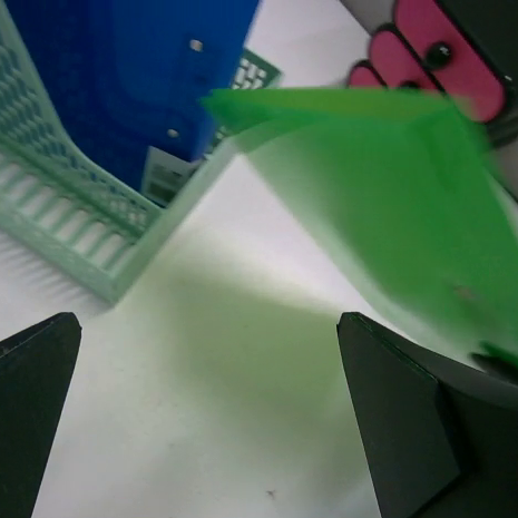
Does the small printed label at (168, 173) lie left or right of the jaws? Left
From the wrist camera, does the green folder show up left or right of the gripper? Right
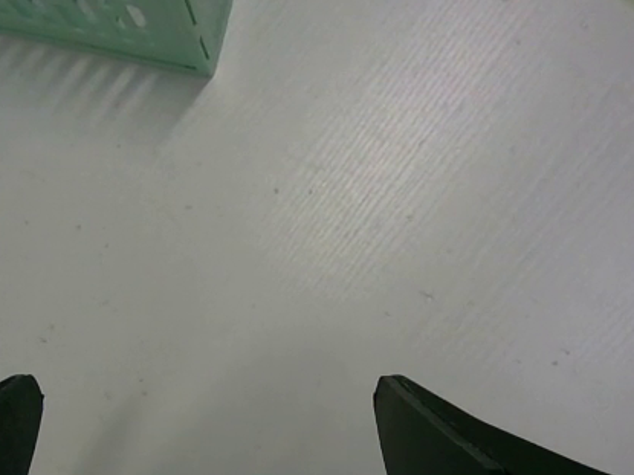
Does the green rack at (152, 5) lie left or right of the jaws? Left
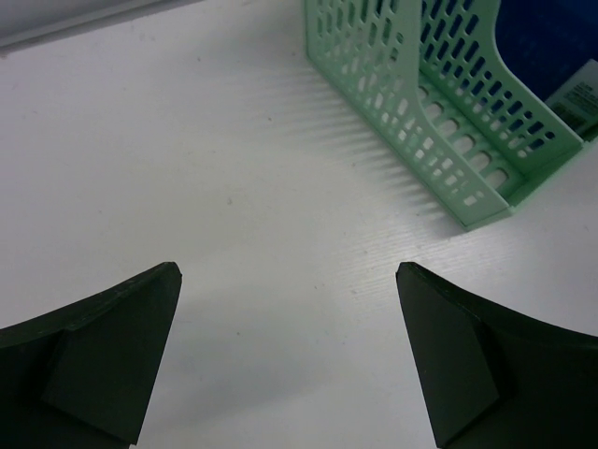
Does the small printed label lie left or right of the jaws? Right
